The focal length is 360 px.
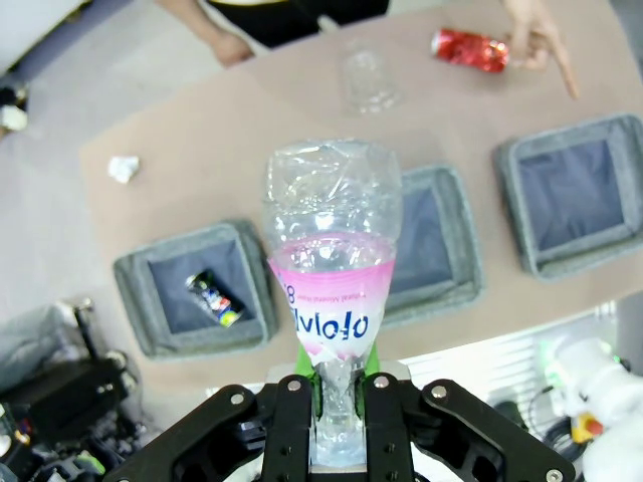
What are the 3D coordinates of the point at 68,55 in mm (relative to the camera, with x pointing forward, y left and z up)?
(1647, 1537, 1186)

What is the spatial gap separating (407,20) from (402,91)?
0.449 feet

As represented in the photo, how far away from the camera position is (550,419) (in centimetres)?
72.9

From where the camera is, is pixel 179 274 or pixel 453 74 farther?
pixel 179 274

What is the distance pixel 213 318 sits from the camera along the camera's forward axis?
0.690m

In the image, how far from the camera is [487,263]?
1.907 feet

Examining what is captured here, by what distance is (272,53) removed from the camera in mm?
593

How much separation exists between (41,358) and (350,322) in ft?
7.372

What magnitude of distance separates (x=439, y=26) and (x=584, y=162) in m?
0.345

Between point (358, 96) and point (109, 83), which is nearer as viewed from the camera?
point (358, 96)

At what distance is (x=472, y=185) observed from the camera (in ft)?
1.860

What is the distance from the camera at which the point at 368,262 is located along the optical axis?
10.3cm

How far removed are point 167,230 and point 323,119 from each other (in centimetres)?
36.8

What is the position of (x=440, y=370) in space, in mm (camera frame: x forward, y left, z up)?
(780, -276, -276)

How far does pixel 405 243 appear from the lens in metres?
0.599

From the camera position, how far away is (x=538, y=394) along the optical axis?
0.722m

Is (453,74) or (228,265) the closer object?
(453,74)
